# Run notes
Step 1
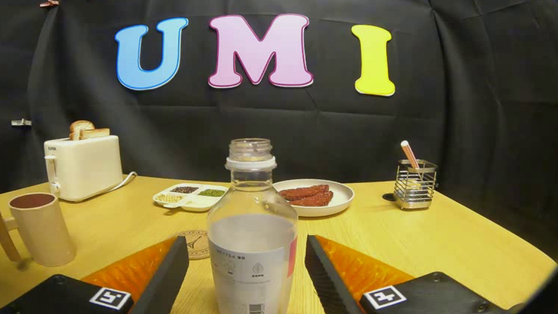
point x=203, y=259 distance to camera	0.289 m
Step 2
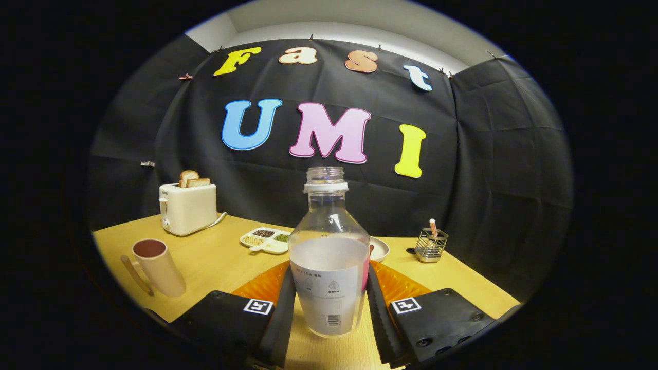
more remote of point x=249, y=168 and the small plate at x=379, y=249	point x=249, y=168
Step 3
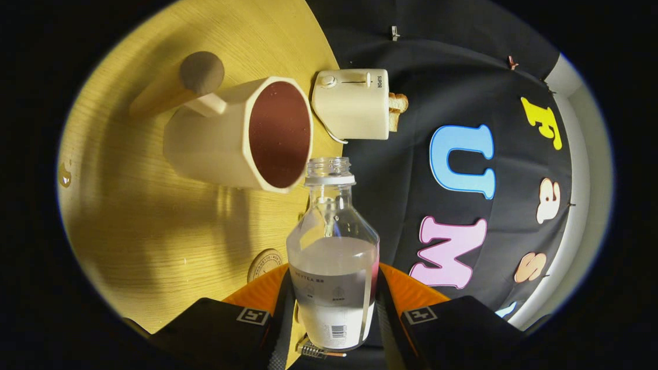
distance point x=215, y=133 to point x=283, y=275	0.111 m
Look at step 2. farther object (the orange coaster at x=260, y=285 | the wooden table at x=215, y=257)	the wooden table
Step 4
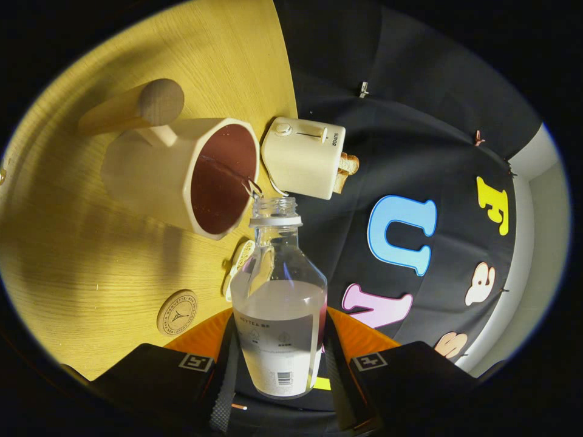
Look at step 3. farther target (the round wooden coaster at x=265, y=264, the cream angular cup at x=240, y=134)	the round wooden coaster
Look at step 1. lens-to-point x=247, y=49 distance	0.725 m
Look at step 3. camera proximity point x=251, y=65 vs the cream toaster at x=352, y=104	point x=251, y=65
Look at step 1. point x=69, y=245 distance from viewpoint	0.211 m
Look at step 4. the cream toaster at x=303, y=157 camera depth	0.367 m
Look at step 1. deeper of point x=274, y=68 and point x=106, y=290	point x=274, y=68
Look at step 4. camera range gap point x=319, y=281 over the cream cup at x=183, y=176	0.039 m
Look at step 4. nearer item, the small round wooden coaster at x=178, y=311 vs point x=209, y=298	the small round wooden coaster at x=178, y=311
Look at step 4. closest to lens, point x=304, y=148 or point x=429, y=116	point x=304, y=148
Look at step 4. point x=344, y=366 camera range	0.064 m
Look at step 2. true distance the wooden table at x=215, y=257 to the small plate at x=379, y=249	0.459 m
